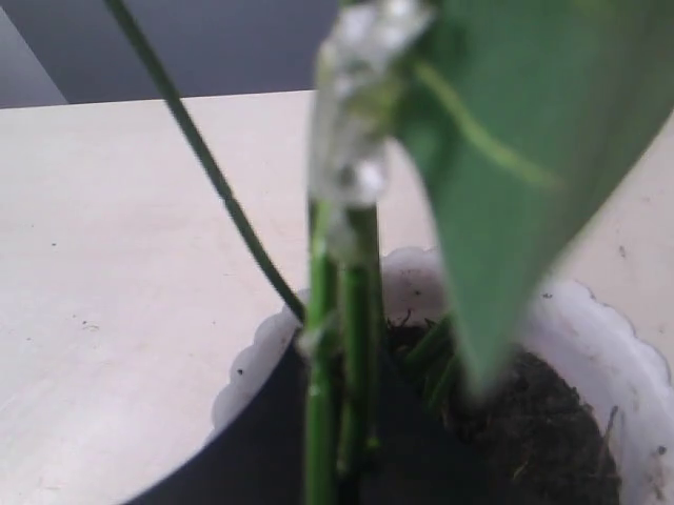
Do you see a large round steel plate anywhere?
No.

Would you say point column 53, row 430 or point column 74, row 165 is farther from the camera? Answer in a sentence.
Point column 74, row 165 is further.

Any soil in view?
Yes.

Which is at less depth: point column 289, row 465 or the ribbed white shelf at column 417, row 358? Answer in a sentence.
I don't see a ribbed white shelf.

Does point column 587, row 466 fall at a range of less than 20 centimetres from the camera?
Yes.

